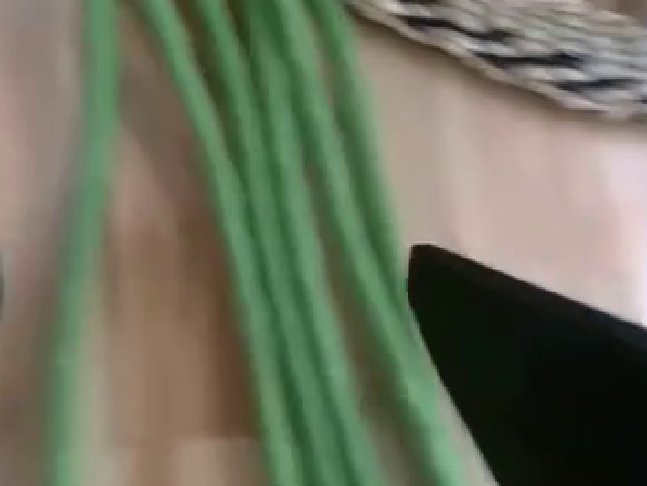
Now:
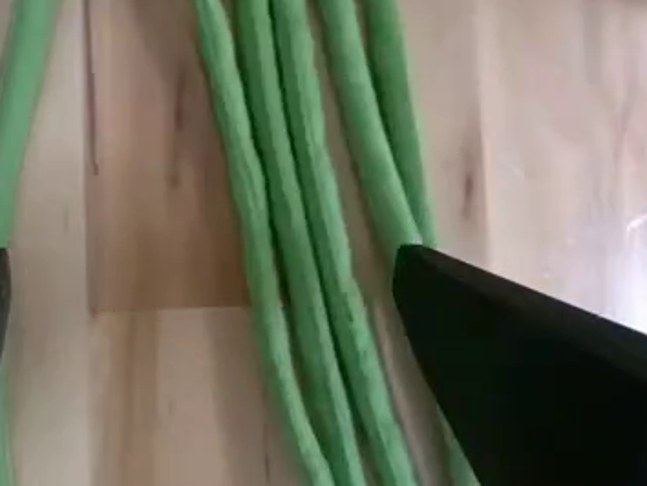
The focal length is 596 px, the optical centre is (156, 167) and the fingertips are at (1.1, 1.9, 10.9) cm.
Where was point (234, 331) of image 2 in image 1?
[243, 460]
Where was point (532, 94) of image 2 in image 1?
[509, 226]
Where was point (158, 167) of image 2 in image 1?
[171, 310]
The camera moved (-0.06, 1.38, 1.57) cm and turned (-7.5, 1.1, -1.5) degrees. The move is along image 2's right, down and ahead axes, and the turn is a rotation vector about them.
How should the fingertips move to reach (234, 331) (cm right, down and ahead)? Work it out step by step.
Same point in image 1: (243, 460)
Lens distortion: small
Without the rotation = (243, 460) rotated by (7.5, -1.1, 1.5) degrees = (221, 370)
Disparity in y = 370 − 331 = 39 px
Pixels from centre = 370 − 167 = 203 px
Depth = (focal length × move down − pixels from centre × move ahead) / disparity = (596 × 1.38 − 203 × 1.57) / 39 = (822.48 − 318.71) / 39 = 503.77 / 39 = 12.9 cm
Right of the camera = (x − centre x) × depth / focal length = (234 − 156) × 12.9 / 596 = 1.7 cm
Down from the camera = (y − centre y) × depth / focal length = (331 − 167) × 12.9 / 596 = 3.5 cm
Offset = (right, down, depth) − fingertips = (1.7, 3.5, 12.9) − (1.1, 1.9, 10.9) = (0.6, 1.6, 2.0) cm
Between the fingers? no
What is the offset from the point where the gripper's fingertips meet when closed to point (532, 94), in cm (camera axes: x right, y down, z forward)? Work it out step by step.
Same point in image 1: (509, 226)
Lens distortion: small
Without the rotation = (509, 226) rotated by (7.5, -1.1, 1.5) degrees = (491, 156)
Disparity in y = 156 − 94 = 62 px
Pixels from centre = 156 − 167 = -11 px
Depth = (focal length × move down − pixels from centre × move ahead) / disparity = (596 × 1.38 − (-11) × 1.57) / 62 = (822.48 − (-17.27)) / 62 = 839.75 / 62 = 13.5 cm
Right of the camera = (x − centre x) × depth / focal length = (532 − 156) × 13.5 / 596 = 8.5 cm
Down from the camera = (y − centre y) × depth / focal length = (94 − 167) × 13.5 / 596 = -1.7 cm
Offset = (right, down, depth) − fingertips = (8.5, -1.7, 13.5) − (1.1, 1.9, 10.9) = (7.4, -3.6, 2.6) cm
Between the fingers? no
